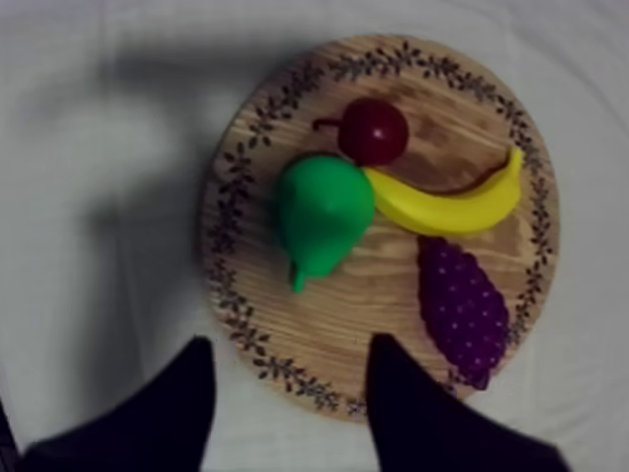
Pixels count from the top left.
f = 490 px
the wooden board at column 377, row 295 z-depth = 36.8 cm
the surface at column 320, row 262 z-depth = 31.5 cm
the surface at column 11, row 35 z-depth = 27.9 cm
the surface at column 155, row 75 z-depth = 31.1 cm
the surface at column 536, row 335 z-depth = 41.6 cm
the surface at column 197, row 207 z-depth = 32.8 cm
